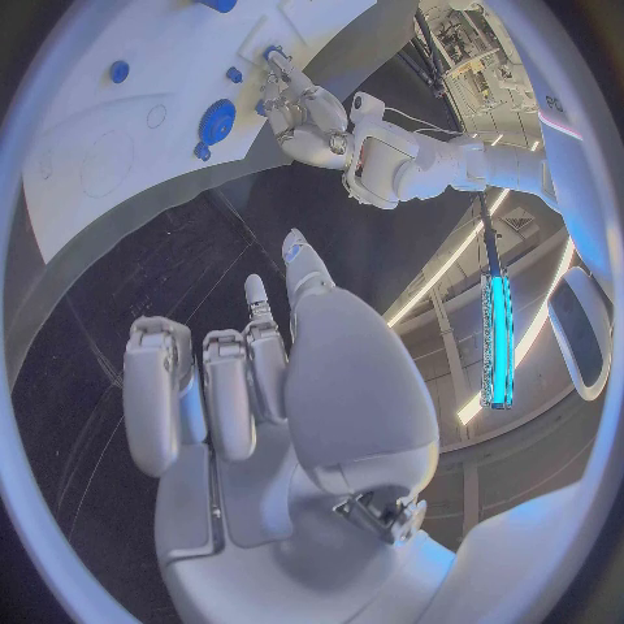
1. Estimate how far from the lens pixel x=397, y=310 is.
259 centimeters
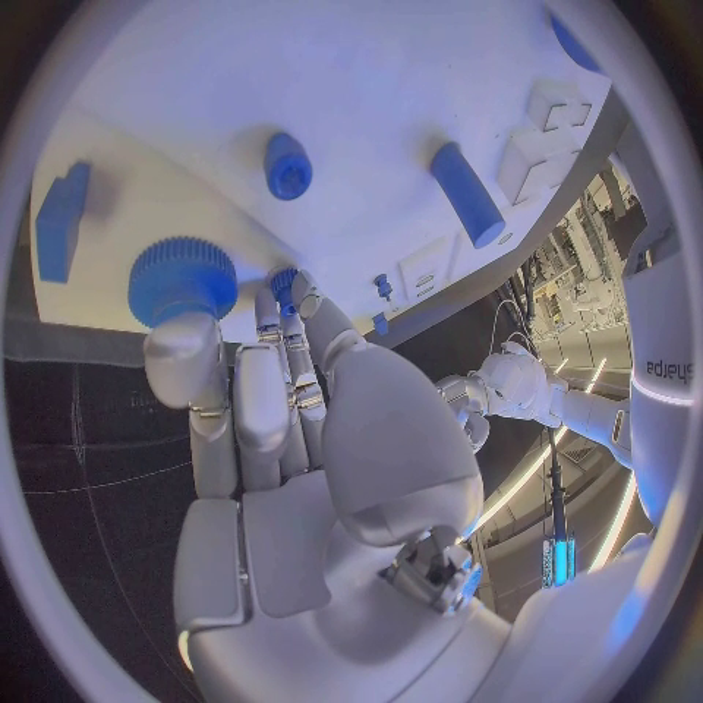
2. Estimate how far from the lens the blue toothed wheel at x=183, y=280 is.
7 centimeters
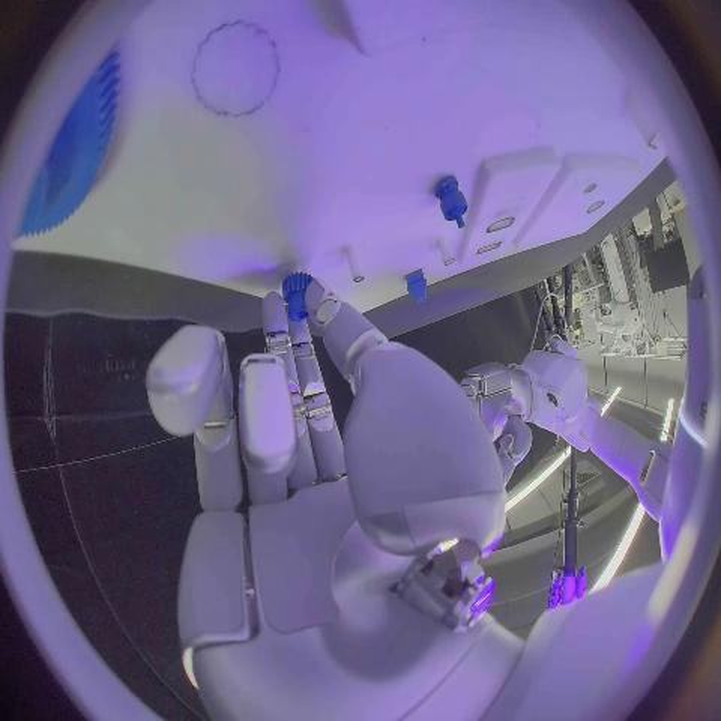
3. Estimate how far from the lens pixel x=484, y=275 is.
27 centimeters
